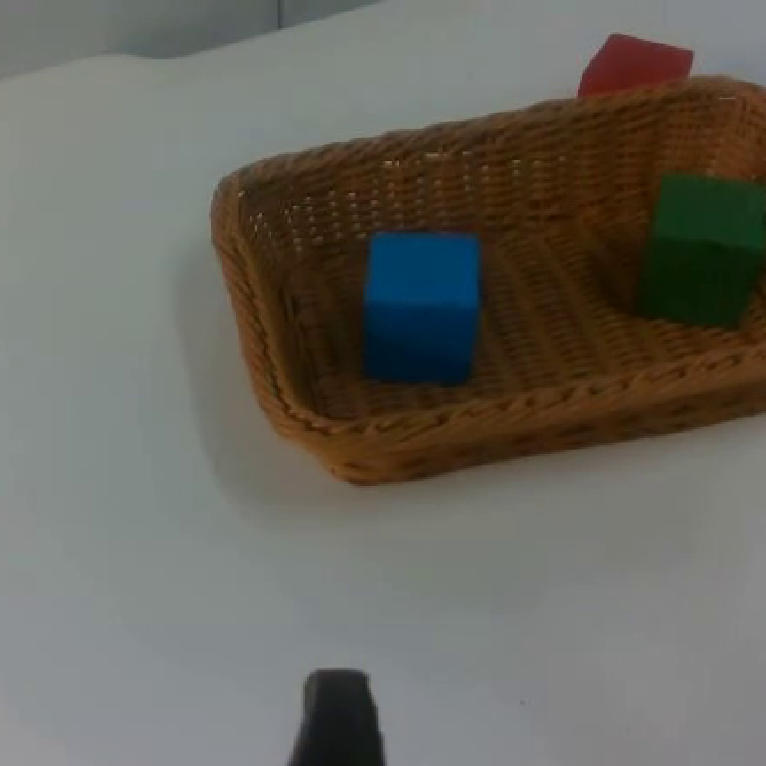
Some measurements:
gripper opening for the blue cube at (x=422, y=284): 1.9 inches.
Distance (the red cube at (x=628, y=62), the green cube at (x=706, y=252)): 6.6 inches.
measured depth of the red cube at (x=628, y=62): 23.9 inches.
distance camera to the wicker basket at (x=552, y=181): 22.6 inches.
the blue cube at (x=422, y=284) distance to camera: 19.2 inches.
